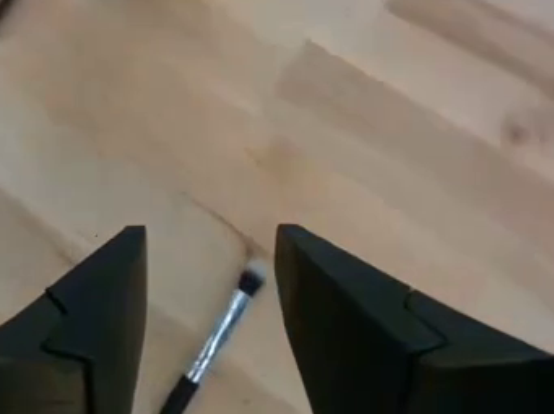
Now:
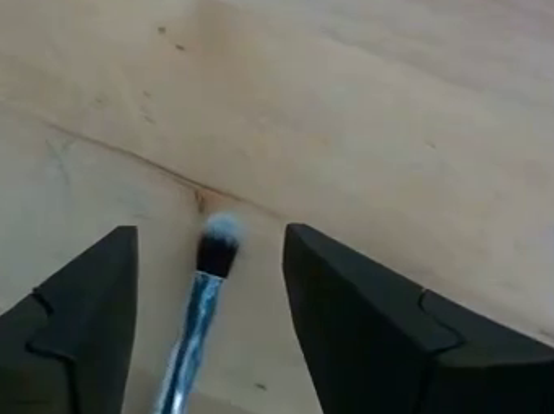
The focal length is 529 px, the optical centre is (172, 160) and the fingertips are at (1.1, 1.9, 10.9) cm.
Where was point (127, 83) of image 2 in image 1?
[222, 176]
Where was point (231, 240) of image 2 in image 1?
[262, 276]
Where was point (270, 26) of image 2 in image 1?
[314, 163]
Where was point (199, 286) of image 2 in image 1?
[234, 297]
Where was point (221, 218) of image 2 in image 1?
[258, 262]
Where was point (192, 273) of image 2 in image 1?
[233, 290]
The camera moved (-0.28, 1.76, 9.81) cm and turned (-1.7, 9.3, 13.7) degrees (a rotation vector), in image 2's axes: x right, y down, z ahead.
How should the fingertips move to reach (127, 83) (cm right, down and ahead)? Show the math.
In image 1: (222, 176)
Lens distortion: small
With the camera's turn undone = (222, 176) rotated by (1.7, -9.3, -13.7) degrees = (137, 158)
Parallax in y = 158 - 83 = 75 px
Pixels from centre = 158 - 160 = -2 px
Depth = (focal length · move down - pixels from centre · move ahead) / parallax = (529 · 1.76 - (-2) · 9.81) / 75 = (931.04 - (-19.62)) / 75 = 950.66 / 75 = 12.7 cm
Right of the camera = (x - centre x) · depth / focal length = (127 - 172) · 12.7 / 529 = -1.1 cm
Down from the camera = (y - centre y) · depth / focal length = (83 - 160) · 12.7 / 529 = -1.8 cm
Offset = (right, down, depth) - fingertips = (-1.1, -1.8, 12.7) - (1.1, 1.9, 10.9) = (-2.2, -3.7, 1.8) cm
Between the fingers? no
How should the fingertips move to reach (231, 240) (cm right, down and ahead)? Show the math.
In image 1: (262, 276)
Lens distortion: small
With the camera's turn undone = (262, 276) rotated by (1.7, -9.3, -13.7) degrees = (198, 244)
Parallax in x = 198 - 231 = -33 px
Pixels from centre = 198 - 172 = 26 px
Depth = (focal length · move right - pixels from centre · move ahead) / parallax = (529 · (-0.28) - 26 · 9.81) / (-33) = (-148.12 - 255.06) / (-33) = -403.18 / (-33) = 12.2 cm
Right of the camera = (x - centre x) · depth / focal length = (231 - 172) · 12.2 / 529 = 1.4 cm
Down from the camera = (y - centre y) · depth / focal length = (240 - 160) · 12.2 / 529 = 1.8 cm
Offset = (right, down, depth) - fingertips = (1.4, 1.8, 12.2) - (1.1, 1.9, 10.9) = (0.3, -0.1, 1.3) cm
Between the fingers? maybe
